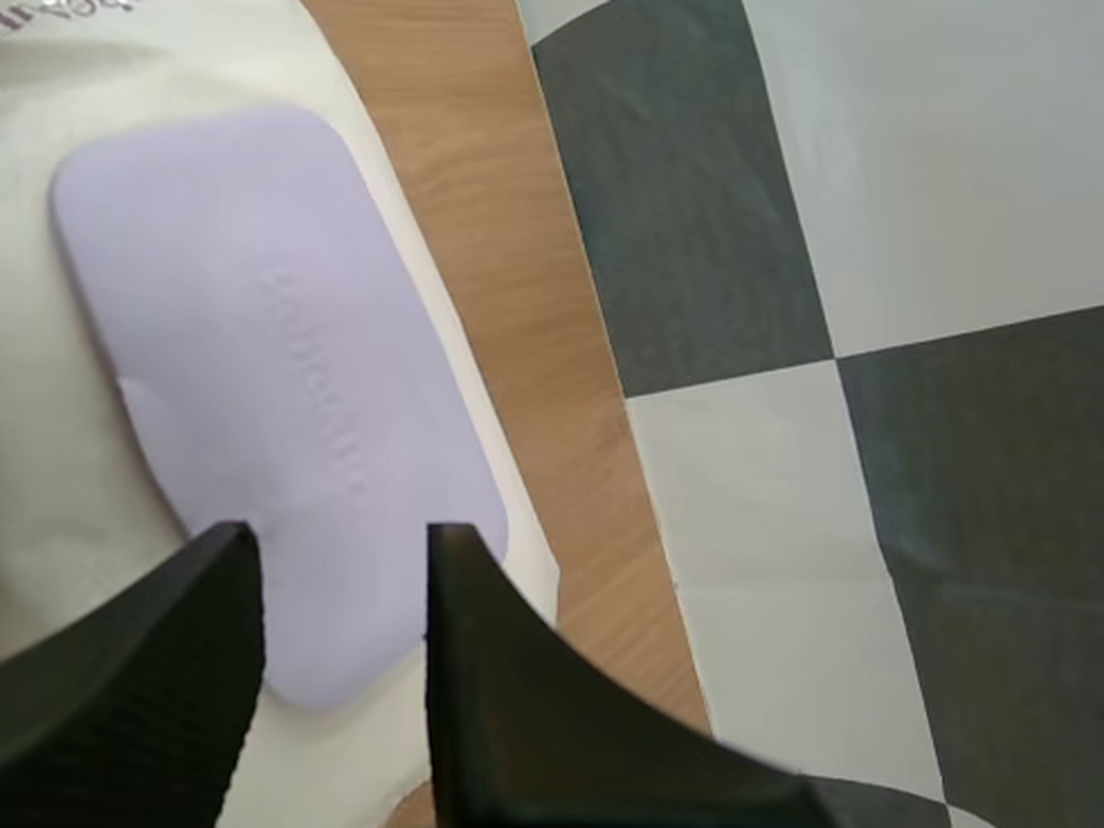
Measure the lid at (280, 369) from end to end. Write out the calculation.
Physical size ≈ 11.1 cm
Edge pixels: (183, 124), (397, 661)
Apparent size = √((397 - 183)² + (661 - 124)²) = 578 px
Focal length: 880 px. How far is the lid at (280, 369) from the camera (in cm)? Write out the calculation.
Depth = focal length · physical size / apparent size = 880 · 11.1 / 578 = 16.9 cm
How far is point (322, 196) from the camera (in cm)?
18.1
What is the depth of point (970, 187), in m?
0.26
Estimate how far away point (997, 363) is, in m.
0.26
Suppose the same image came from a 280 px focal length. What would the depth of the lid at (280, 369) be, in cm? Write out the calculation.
Depth = focal length · physical size / apparent size = 280 · 11.1 / 578 = 5.4 cm
